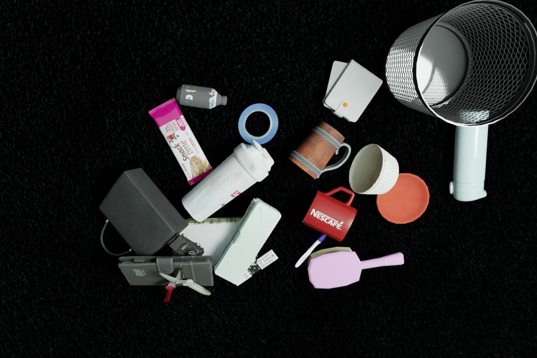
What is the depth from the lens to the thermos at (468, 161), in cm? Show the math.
Edge pixels: (470, 110), (467, 202)
Real span parallel to the image plane ≈ 20.9 cm
Span in pixels = √((470 - 467)² + (202 - 110)²) = 92 px
Focal length ≈ 460 px
Depth = focal length · real span / span in pixels = 460 · 20.9 / 92 = 104.5 cm
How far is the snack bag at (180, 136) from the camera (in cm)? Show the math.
Edge pixels: (161, 104), (202, 179)
Real span parallel to the image plane ≈ 19.7 cm
Span in pixels = √((202 - 161)² + (179 - 104)²) = 85 px
Depth = focal length · real span / span in pixels = 460 · 19.7 / 85 = 106.6 cm
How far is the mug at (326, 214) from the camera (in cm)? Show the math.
Edge pixels: (346, 188), (322, 233)
Real span parallel to the image plane ≈ 11.8 cm
Span in pixels = √((346 - 322)² + (233 - 188)²) = 51 px
Depth = focal length · real span / span in pixels = 460 · 11.8 / 51 = 106.4 cm
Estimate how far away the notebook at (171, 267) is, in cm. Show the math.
Edge pixels: (119, 269), (213, 269)
Real span parallel to the image plane ≈ 21.8 cm
Span in pixels = 213 - 119 = 94 px
Depth = focal length · real span / span in pixels = 460 · 21.8 / 94 = 106.7 cm
